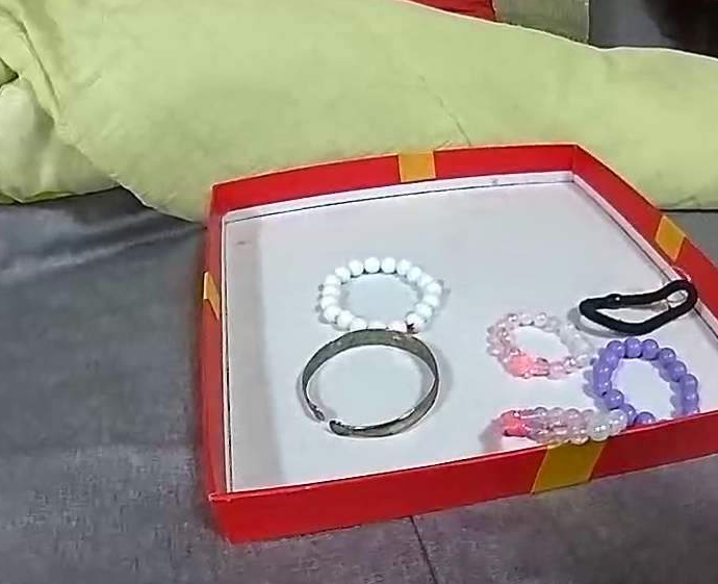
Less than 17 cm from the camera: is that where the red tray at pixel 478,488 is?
No.
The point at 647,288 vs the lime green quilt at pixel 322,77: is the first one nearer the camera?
Yes.
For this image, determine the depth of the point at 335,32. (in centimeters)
About 42.0 cm.
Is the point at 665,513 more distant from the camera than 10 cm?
Yes.
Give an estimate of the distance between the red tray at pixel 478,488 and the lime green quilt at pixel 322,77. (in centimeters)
About 29.5 cm.
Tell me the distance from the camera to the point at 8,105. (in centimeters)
About 39.0 cm.
